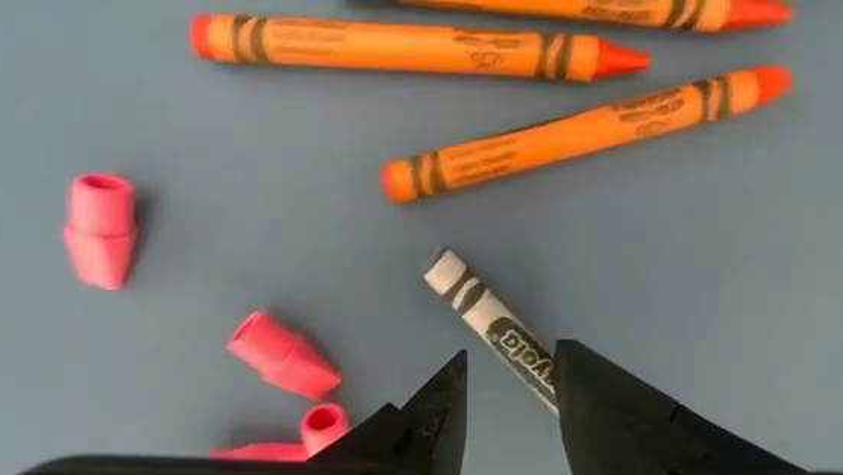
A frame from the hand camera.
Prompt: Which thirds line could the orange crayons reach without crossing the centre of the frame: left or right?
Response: right

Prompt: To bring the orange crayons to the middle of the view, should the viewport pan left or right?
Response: right

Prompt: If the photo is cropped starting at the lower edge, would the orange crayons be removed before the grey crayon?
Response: no

